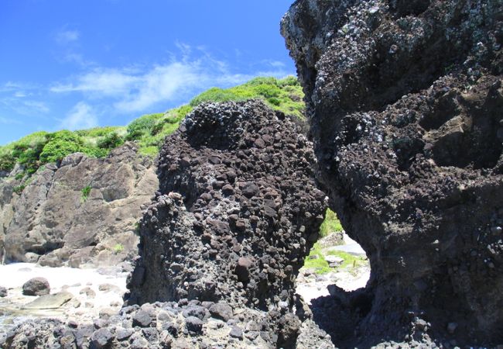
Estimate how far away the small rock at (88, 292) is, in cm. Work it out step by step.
Opposite edges: (80, 290), (95, 295)
Real span ≈ 33.7 cm
Apparent span = √((95 - 80)² + (295 - 290)²) = 16 px
Focal length ≈ 500 px
Depth = focal length · real span / apparent span = 500 · 33.7 / 16 = 1053.1 cm
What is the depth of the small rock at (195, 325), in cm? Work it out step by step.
Opposite edges: (185, 324), (203, 324)
Real span ≈ 13.2 cm
Apparent span = 203 - 185 = 18 px
Depth = focal length · real span / apparent span = 500 · 13.2 / 18 = 366.7 cm
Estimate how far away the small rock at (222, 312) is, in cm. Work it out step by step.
Opposite edges: (209, 311), (232, 311)
Real span ≈ 19.1 cm
Apparent span = 232 - 209 = 23 px
Depth = focal length · real span / apparent span = 500 · 19.1 / 23 = 415.2 cm
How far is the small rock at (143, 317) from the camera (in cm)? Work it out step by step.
Opposite edges: (132, 318), (152, 318)
Real span ≈ 14.4 cm
Apparent span = 152 - 132 = 20 px
Depth = focal length · real span / apparent span = 500 · 14.4 / 20 = 360.0 cm
